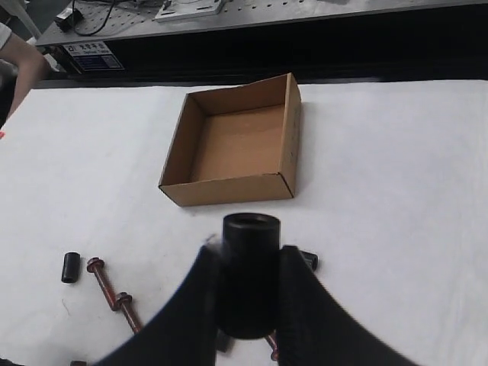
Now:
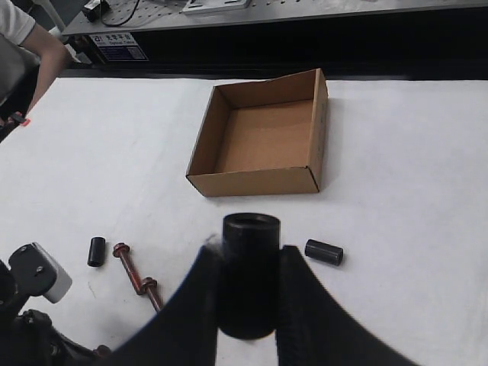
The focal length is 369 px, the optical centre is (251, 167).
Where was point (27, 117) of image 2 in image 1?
[1, 129]
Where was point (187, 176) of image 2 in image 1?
[160, 186]
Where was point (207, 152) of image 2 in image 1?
[181, 161]
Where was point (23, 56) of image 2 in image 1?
[1, 67]
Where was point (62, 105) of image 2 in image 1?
[36, 117]
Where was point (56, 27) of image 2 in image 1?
[33, 38]
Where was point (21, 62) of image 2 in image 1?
[0, 73]
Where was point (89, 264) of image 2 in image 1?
[63, 280]
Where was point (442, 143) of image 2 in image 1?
[413, 144]
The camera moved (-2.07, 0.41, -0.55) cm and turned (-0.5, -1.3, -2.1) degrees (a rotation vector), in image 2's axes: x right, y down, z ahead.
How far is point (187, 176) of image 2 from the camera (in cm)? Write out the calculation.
Match in image 1: (160, 186)
Lens distortion: small
With the camera's turn undone = (160, 186) rotated by (0.5, 1.3, 2.1) degrees = (168, 180)
Disparity in x = 168 - 187 = -19 px
Pixels from centre = 168 - 251 = -83 px
Depth = (focal length * move right - pixels from centre * move ahead) / disparity = (369 * (-2.07) - (-83) * (-0.55)) / (-19) = (-763.83 - 45.65) / (-19) = -809.48 / (-19) = 42.6 cm
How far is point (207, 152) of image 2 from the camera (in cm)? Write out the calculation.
Match in image 1: (181, 161)
Lens distortion: small
With the camera's turn undone = (181, 161) rotated by (0.5, 1.3, 2.1) degrees = (190, 155)
Disparity in x = 190 - 207 = -17 px
Pixels from centre = 190 - 251 = -61 px
Depth = (focal length * move right - pixels from centre * move ahead) / disparity = (369 * (-2.07) - (-61) * (-0.55)) / (-17) = (-763.83 - 33.55) / (-17) = -797.38 / (-17) = 46.9 cm
